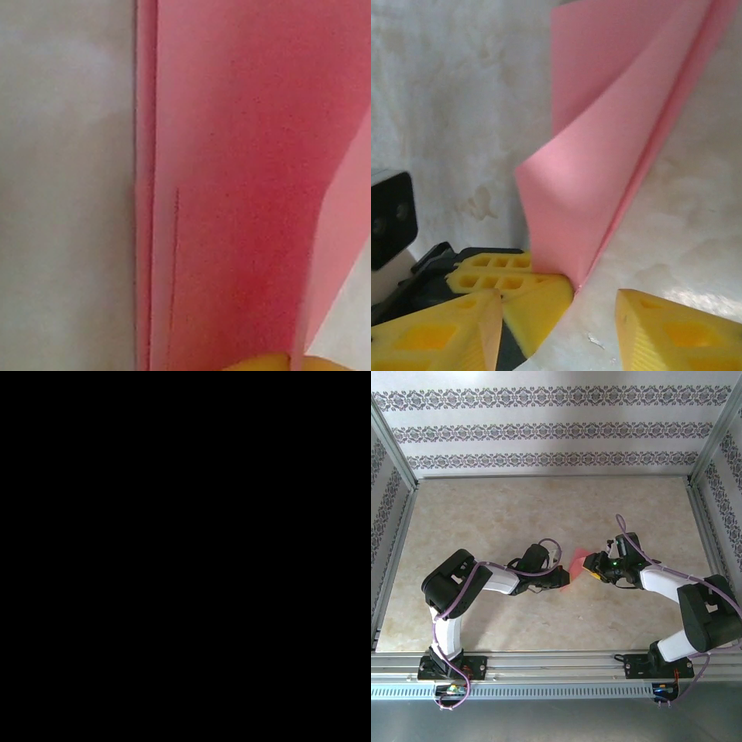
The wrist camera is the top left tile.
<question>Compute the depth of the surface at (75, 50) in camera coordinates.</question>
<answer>The surface at (75, 50) sits about 3.1in away.</answer>
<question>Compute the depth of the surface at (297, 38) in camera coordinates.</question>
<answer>The surface at (297, 38) sits about 3.3in away.</answer>
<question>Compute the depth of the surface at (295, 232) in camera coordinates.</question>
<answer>The surface at (295, 232) sits about 3.5in away.</answer>
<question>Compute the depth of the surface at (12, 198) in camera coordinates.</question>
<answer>The surface at (12, 198) sits about 2.9in away.</answer>
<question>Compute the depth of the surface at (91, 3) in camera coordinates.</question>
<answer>The surface at (91, 3) sits about 3.1in away.</answer>
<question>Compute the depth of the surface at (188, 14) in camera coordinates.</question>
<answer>The surface at (188, 14) sits about 3.2in away.</answer>
